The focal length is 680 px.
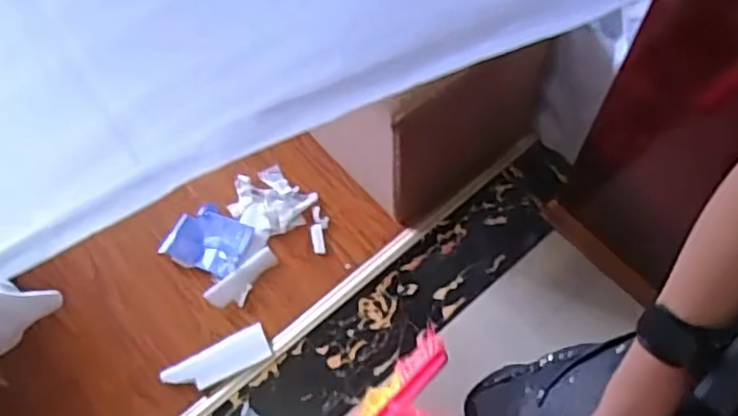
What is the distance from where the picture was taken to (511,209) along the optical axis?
1.623m

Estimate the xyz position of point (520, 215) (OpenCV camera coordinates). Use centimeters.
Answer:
(35.6, 1.8, 161.3)

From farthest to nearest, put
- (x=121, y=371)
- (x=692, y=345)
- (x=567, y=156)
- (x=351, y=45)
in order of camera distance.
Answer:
(x=567, y=156), (x=121, y=371), (x=351, y=45), (x=692, y=345)

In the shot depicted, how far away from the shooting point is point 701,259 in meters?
0.494

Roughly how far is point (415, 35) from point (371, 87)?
0.063 m

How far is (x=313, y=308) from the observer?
5.043 ft

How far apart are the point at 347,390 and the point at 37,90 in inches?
42.22

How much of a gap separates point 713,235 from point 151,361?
1.304m

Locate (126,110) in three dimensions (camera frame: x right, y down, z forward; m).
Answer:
(-0.200, -0.080, 0.560)

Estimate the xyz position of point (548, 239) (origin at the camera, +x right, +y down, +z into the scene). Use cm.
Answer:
(40.5, 7.1, 155.2)

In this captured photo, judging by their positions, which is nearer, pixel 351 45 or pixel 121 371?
pixel 351 45

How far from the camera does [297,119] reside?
651mm

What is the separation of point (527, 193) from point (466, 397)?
1.767ft

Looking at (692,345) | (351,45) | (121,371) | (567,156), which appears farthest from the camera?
(567,156)

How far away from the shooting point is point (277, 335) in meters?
1.514

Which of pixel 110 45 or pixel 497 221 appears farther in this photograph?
pixel 497 221

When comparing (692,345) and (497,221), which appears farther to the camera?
(497,221)

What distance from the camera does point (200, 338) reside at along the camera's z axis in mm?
1518

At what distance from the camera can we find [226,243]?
1.609 m

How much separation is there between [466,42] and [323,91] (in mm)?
143

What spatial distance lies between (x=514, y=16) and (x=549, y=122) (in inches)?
41.22

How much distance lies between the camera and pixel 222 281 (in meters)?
1.547

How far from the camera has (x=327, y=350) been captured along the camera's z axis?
4.881ft
